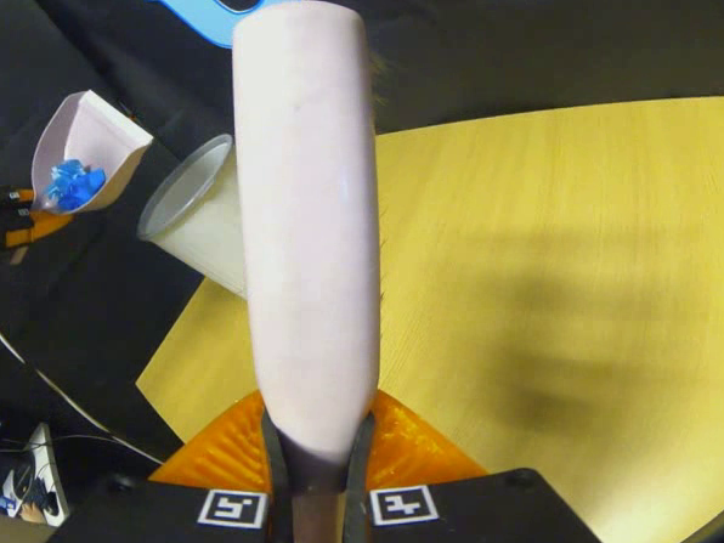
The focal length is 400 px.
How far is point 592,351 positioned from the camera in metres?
0.339

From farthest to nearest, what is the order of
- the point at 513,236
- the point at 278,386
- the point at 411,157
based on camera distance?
the point at 411,157
the point at 513,236
the point at 278,386

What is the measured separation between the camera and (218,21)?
1.742 feet

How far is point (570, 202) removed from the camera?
1.468ft

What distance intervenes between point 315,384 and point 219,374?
1.914ft

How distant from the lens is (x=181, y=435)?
565 mm

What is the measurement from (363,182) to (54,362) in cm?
109.7

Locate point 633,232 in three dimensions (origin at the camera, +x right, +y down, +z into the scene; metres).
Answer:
(0.320, -0.037, 0.373)

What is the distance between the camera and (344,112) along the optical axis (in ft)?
0.293

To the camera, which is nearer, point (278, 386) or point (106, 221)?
point (278, 386)

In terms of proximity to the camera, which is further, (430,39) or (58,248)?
(58,248)

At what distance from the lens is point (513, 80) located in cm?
51.3

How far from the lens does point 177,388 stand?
0.655m

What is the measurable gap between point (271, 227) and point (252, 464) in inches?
2.90

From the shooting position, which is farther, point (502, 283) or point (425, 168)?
point (425, 168)

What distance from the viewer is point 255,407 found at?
122 mm

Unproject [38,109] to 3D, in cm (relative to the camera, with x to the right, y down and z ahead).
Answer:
(-79.3, -43.3, 63.1)

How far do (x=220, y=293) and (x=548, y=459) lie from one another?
0.683m

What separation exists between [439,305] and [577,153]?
1.039 ft

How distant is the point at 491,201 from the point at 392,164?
0.816 ft

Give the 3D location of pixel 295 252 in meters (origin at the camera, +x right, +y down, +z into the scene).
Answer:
(-0.016, -0.005, 0.095)

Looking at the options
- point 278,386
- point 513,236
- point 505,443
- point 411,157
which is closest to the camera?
point 278,386

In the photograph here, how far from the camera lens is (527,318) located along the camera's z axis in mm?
404
